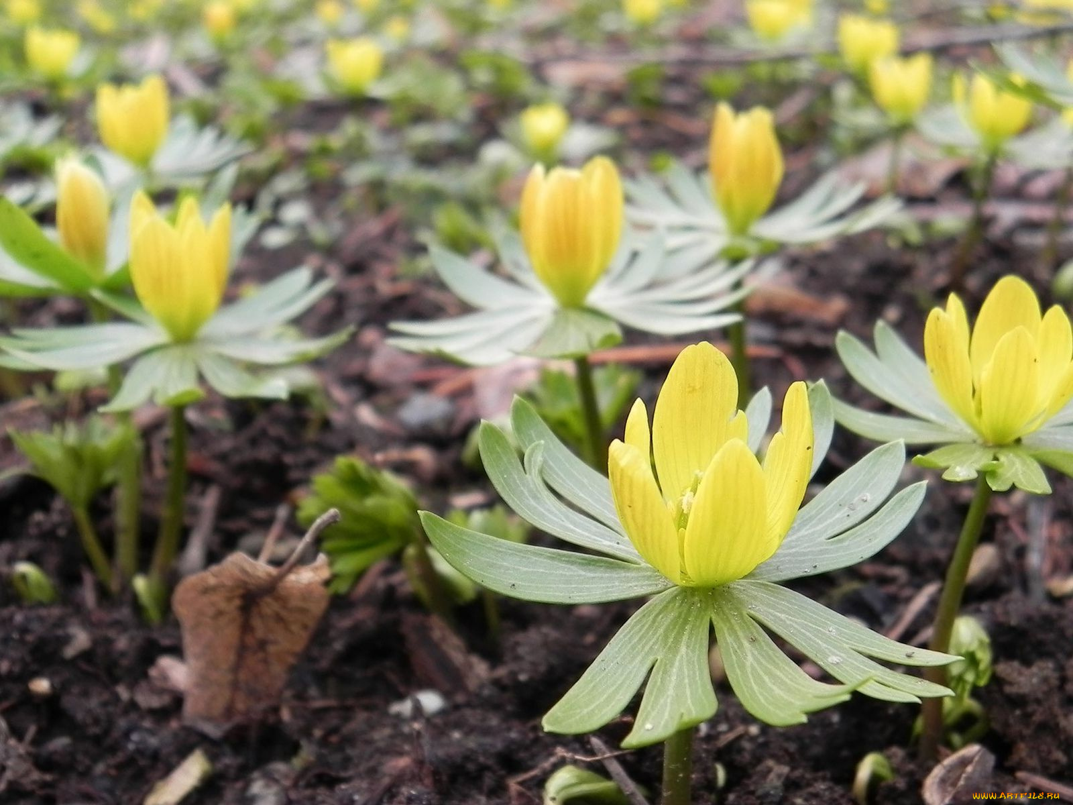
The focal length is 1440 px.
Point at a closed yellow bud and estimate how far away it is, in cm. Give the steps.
Pixel: (572, 225)
Edges: (562, 305), (589, 160)
Size in the image = √((589 − 562)² + (305 − 160)²) = 147 px
Real size ≈ 1.8 cm
Distance = focal length × real size / size in the image = 1440 × 1.8 / 147 = 17.6 cm
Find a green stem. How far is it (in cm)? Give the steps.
Pixel: (951, 613)
Edges: (923, 759), (981, 473)
Size in the image = √((981 − 923)² + (759 − 473)²) = 292 px
Real size ≈ 2.9 cm
Distance = focal length × real size / size in the image = 1440 × 2.9 / 292 = 14.3 cm
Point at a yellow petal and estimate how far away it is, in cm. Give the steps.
Pixel: (788, 465)
Edges: (772, 553), (803, 384)
Size in the image = √((803 − 772)² + (553 − 384)²) = 172 px
Real size ≈ 1.5 cm
Distance = focal length × real size / size in the image = 1440 × 1.5 / 172 = 12.6 cm
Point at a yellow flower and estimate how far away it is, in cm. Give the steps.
Pixel: (707, 475)
Edges: (697, 586), (718, 350)
Size in the image = √((718 − 697)² + (586 − 350)²) = 237 px
Real size ≈ 2.0 cm
Distance = focal length × real size / size in the image = 1440 × 2.0 / 237 = 12.2 cm
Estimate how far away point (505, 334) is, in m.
0.176
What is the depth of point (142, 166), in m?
0.231
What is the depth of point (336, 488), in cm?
17.1
